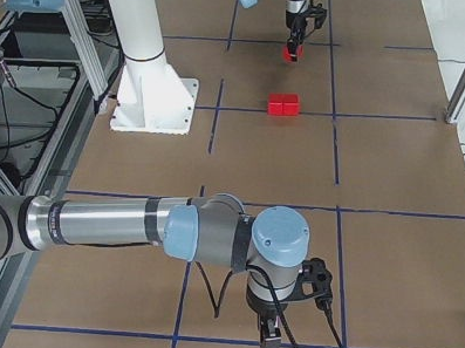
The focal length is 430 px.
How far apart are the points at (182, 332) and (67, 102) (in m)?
2.067
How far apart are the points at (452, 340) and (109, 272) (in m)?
0.863
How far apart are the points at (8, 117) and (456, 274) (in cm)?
244.5
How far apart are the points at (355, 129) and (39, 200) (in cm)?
101.7
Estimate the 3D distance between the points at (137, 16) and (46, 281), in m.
0.739
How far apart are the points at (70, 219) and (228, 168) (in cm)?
67.6
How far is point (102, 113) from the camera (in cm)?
145.9
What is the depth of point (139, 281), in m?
1.106
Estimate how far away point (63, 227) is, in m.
0.715
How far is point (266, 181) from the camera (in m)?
1.300
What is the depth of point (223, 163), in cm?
134.0
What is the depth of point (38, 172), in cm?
225.4
